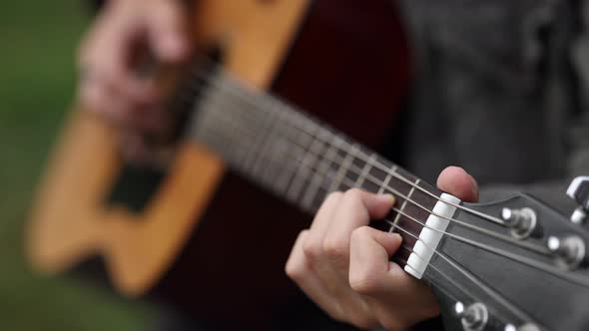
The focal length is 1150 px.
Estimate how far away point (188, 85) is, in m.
0.894
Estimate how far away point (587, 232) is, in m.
0.464
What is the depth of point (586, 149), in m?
0.682
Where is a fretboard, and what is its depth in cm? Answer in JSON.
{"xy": [301, 153], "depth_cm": 70.0}
